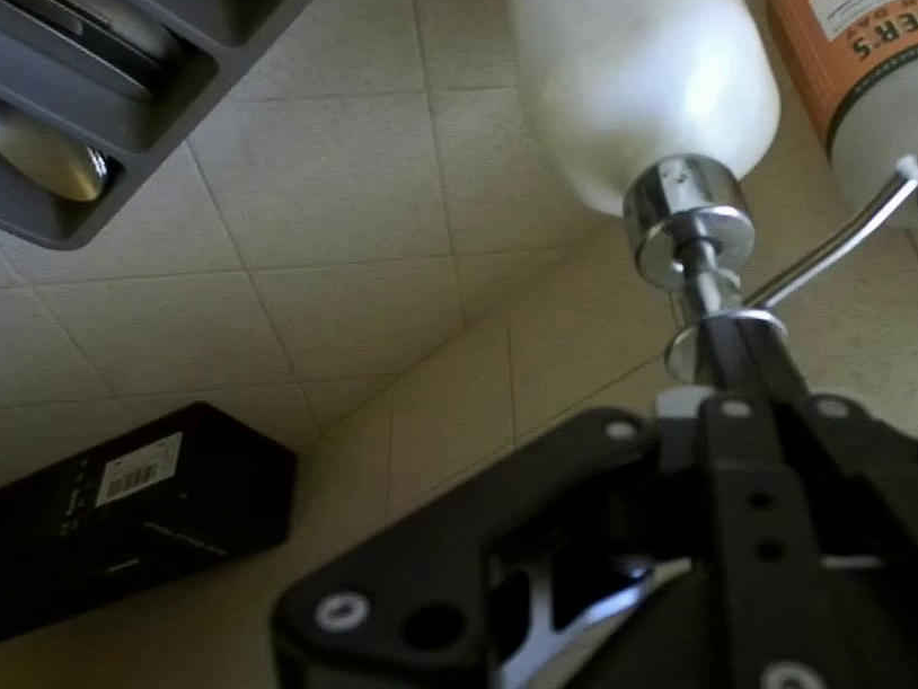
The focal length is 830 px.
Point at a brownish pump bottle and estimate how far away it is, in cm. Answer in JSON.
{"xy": [897, 25], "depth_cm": 26.2}
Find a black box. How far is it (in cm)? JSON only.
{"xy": [79, 544], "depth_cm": 49.9}
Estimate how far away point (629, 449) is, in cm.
11.6
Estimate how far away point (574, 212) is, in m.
0.43
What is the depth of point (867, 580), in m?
0.09
